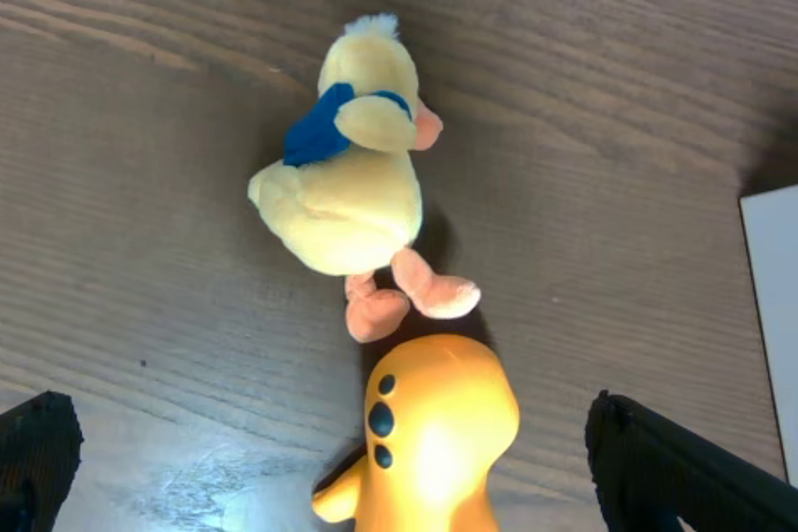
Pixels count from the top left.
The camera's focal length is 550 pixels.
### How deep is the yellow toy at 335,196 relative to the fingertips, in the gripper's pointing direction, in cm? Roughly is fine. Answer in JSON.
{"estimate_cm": 14}

